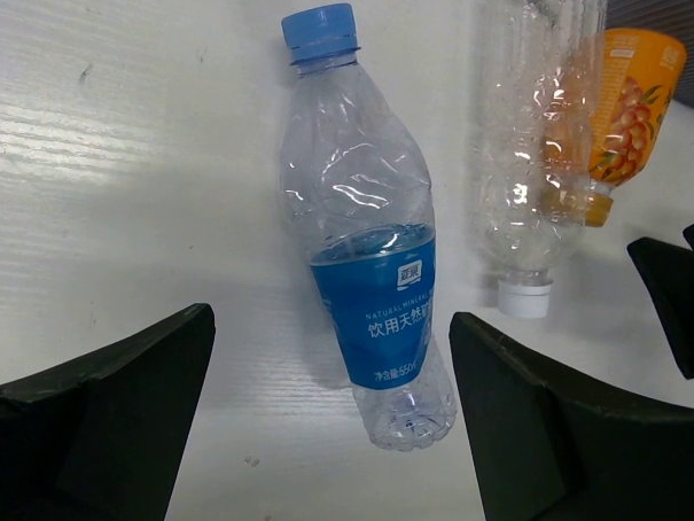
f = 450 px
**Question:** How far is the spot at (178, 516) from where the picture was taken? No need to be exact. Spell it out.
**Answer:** two hundred thirty-eight millimetres

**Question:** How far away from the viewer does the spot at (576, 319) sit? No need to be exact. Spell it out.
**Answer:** three hundred fifty-six millimetres

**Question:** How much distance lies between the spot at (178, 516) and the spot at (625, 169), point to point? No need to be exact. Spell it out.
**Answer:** three hundred thirty millimetres

